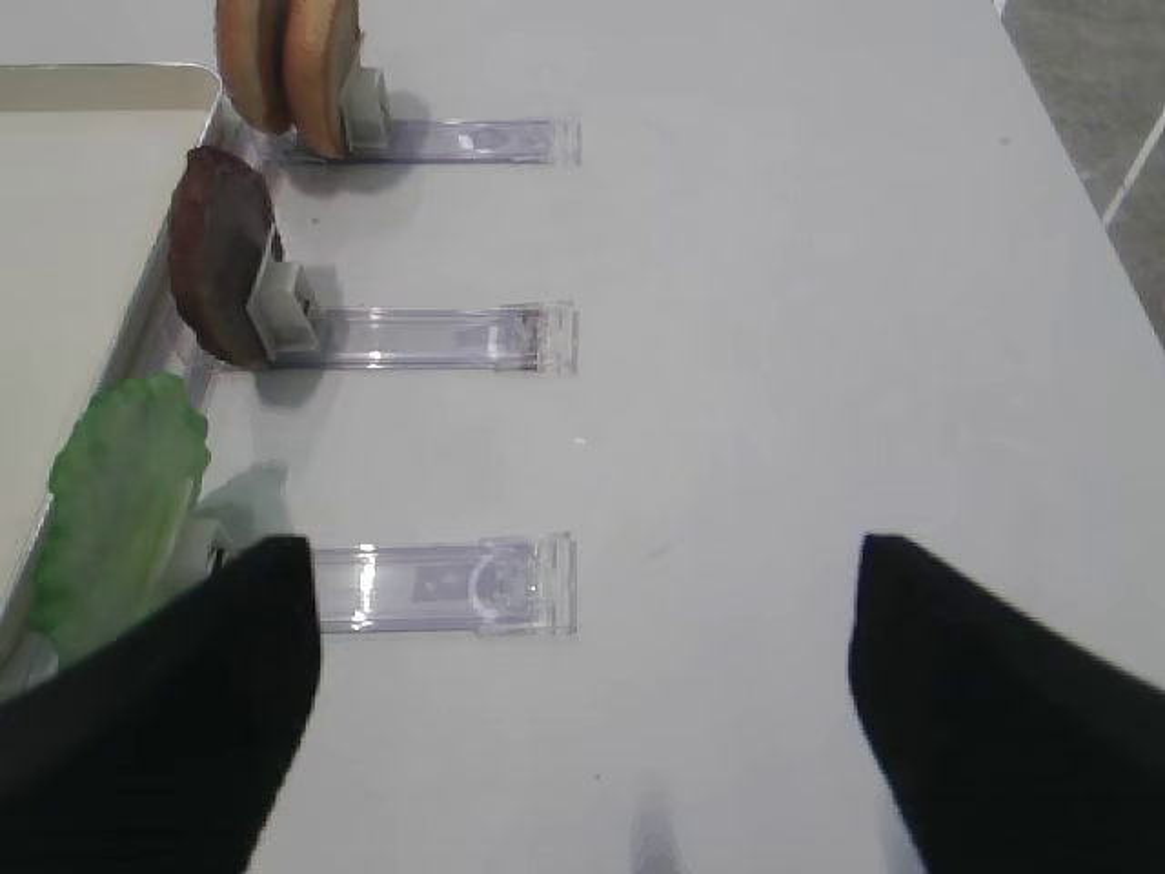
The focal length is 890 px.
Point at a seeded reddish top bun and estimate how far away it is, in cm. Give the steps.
Position in the image: (248, 26)
Endpoints: (218, 67), (280, 65)
Size in the image = sqrt((280 - 218)^2 + (67 - 65)^2) = 62 px
Real size: about 2.8 cm
Distance = focal length * real size / size in the image = 890 * 2.8 / 62 = 40.2 cm
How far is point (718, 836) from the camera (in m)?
0.291
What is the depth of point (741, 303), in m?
0.432
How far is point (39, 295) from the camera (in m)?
0.438
